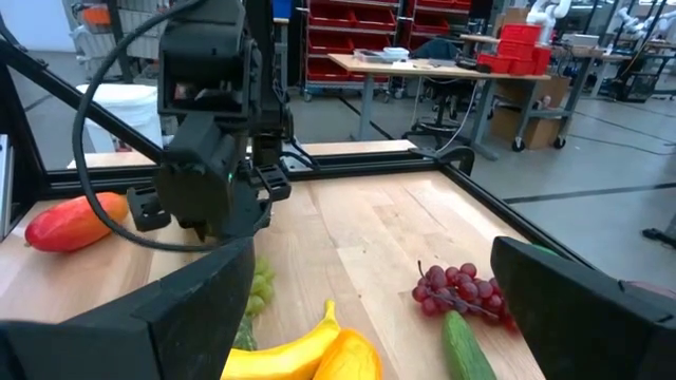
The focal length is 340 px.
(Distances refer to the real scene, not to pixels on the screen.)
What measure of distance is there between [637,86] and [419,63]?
4.259m

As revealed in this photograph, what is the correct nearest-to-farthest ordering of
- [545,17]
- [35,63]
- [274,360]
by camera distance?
[274,360], [35,63], [545,17]

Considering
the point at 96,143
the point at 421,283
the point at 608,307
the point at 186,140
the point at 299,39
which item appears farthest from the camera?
the point at 299,39

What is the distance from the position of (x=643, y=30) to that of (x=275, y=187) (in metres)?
6.025

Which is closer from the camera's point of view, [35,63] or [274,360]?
[274,360]

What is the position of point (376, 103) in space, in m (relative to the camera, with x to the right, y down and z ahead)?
(0.481, -1.142, 4.435)

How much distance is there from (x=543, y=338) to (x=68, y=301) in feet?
1.462

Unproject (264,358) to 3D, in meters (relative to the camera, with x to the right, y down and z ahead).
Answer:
(-0.063, 0.140, 0.286)

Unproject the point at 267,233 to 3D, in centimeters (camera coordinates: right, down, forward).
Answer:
(-10.4, 6.1, 49.3)

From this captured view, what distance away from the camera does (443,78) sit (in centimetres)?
311.1

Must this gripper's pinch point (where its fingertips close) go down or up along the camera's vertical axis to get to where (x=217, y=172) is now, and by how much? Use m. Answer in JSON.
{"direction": "up", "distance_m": 0.033}

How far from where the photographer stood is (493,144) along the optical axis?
3435mm

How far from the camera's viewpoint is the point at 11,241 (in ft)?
1.428

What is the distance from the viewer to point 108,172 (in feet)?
1.880

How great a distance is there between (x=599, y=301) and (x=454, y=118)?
3851 millimetres

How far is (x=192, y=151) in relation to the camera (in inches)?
9.67

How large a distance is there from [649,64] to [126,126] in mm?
6564

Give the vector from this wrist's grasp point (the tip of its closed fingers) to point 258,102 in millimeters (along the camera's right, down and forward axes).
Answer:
(-83, -98, 194)

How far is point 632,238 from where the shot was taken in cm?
210.7

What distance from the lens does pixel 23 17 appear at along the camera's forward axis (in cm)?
406.0

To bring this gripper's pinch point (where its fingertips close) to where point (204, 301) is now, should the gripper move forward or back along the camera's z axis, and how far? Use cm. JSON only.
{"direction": "back", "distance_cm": 3.3}

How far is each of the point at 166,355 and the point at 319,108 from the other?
411.3 centimetres

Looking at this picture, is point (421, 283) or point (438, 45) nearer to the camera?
point (421, 283)

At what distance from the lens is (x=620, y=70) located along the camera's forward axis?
16.059ft

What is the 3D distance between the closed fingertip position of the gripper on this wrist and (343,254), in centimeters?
36.2

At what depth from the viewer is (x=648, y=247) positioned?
202.6cm

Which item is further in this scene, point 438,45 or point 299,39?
point 299,39
